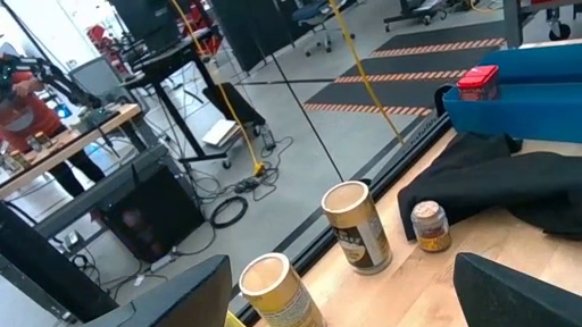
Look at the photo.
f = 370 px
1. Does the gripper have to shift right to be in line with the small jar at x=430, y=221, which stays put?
yes
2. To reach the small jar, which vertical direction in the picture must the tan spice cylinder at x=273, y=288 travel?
up
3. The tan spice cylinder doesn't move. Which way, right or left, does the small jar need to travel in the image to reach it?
left
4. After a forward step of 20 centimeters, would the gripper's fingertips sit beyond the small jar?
no
